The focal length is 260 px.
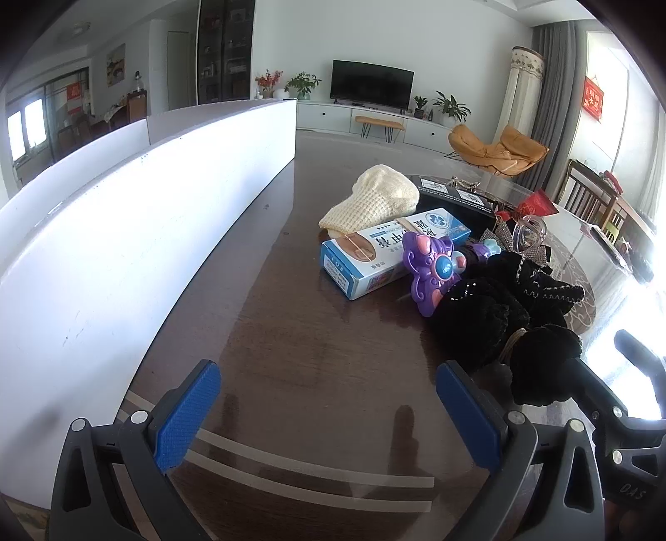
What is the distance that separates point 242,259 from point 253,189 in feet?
0.341

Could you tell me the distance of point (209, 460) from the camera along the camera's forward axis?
0.095 m

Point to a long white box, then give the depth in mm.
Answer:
(146, 217), 111 mm

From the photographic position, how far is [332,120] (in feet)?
7.904

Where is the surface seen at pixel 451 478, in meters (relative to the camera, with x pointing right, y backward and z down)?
(0.065, -0.095, 0.099)

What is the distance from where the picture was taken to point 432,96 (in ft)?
6.826

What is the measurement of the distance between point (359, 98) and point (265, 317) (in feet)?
10.029

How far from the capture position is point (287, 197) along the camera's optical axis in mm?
278

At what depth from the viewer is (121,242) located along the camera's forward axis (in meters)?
0.096

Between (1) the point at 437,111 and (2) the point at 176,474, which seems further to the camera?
(1) the point at 437,111

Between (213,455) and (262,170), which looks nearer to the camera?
(213,455)

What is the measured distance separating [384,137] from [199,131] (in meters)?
2.821

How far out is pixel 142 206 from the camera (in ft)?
0.346

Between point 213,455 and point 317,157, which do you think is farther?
point 317,157

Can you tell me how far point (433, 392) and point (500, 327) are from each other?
0.178 ft

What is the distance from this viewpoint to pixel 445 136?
88.30 inches

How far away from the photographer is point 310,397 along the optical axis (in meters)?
0.126

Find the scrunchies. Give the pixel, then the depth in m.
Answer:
[500, 316], 0.125 m

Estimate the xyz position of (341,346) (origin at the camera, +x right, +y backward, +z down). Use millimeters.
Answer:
(9, -150, 34)
